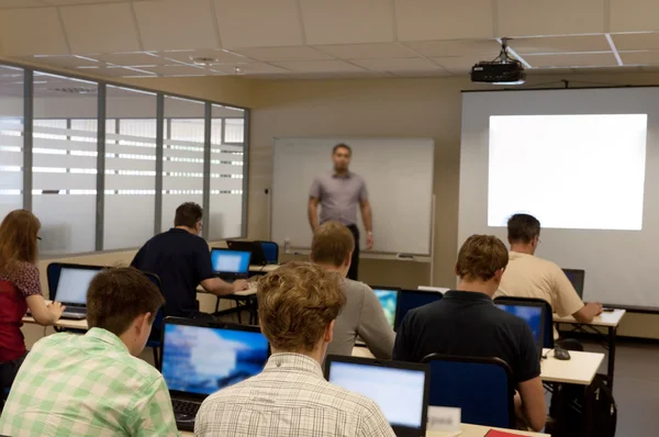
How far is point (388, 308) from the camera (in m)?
4.60
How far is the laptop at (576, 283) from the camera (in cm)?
619.1
